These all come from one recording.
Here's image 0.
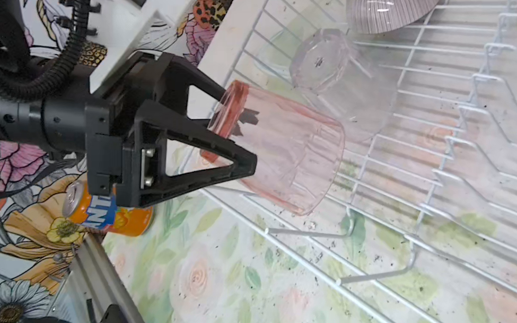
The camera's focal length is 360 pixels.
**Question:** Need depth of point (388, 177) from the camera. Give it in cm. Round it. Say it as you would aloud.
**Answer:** thirty-six centimetres

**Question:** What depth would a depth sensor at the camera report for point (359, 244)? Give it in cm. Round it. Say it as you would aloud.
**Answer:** thirty-six centimetres

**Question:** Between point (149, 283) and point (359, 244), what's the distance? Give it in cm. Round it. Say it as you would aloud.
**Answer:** thirty-seven centimetres

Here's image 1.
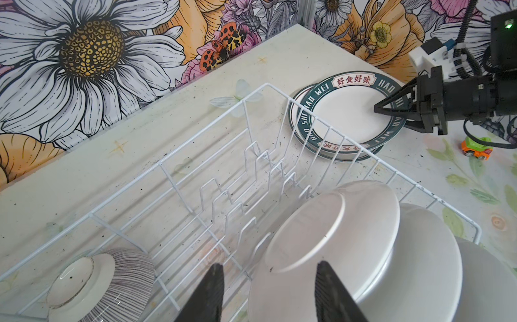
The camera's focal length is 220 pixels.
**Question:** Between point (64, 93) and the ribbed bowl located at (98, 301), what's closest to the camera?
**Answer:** the ribbed bowl located at (98, 301)

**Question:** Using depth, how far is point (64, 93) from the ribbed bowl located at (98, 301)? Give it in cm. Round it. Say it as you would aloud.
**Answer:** thirty-three centimetres

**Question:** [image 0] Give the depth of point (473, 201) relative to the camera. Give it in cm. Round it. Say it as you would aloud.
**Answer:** twenty-nine centimetres

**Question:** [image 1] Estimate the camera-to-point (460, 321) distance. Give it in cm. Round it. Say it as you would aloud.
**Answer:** sixteen centimetres

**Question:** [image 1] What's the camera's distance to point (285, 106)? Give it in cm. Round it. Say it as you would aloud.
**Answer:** forty-nine centimetres

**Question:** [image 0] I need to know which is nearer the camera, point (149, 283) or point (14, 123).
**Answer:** point (14, 123)

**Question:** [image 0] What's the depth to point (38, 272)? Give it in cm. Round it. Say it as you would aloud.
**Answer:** seventy-nine centimetres

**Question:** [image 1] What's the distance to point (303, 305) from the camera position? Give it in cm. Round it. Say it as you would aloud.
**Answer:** eighteen centimetres

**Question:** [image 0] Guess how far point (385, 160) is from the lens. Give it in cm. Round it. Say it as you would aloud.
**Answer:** thirty-seven centimetres

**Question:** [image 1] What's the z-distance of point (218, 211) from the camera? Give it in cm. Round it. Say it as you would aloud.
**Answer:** thirty-seven centimetres

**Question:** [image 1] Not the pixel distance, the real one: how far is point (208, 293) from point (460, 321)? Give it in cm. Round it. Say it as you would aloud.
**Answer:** nineteen centimetres

